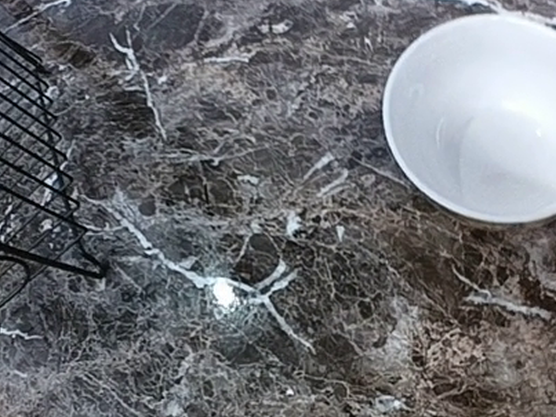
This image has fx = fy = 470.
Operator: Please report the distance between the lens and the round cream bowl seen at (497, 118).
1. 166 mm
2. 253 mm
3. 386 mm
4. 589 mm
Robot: 2
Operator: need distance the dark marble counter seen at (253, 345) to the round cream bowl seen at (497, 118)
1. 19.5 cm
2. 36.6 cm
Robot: 1
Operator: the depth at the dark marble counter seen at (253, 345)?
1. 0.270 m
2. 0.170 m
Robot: 1
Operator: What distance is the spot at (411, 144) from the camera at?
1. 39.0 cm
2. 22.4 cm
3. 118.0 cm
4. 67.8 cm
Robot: 2
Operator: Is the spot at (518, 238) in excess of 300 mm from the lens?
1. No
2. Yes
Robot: 1
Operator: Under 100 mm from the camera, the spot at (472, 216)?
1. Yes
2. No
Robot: 2
